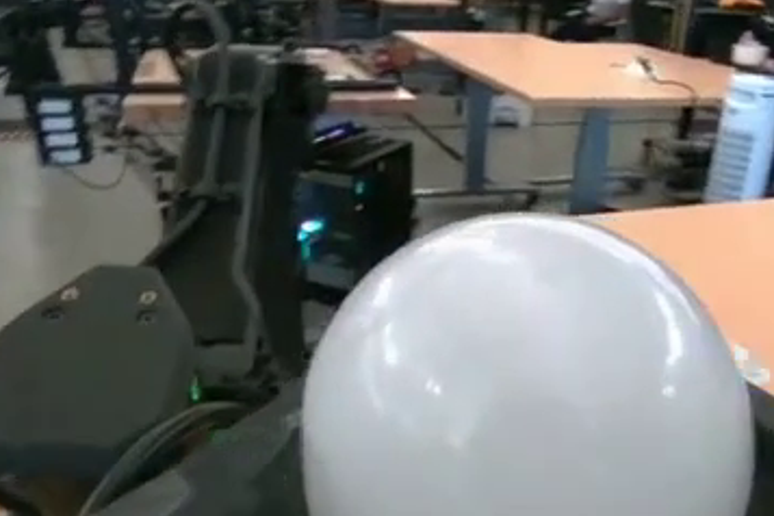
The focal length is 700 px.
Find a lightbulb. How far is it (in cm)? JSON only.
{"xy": [527, 410], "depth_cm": 7.5}
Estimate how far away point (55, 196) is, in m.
2.895
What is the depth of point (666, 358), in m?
0.080
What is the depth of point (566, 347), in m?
0.079
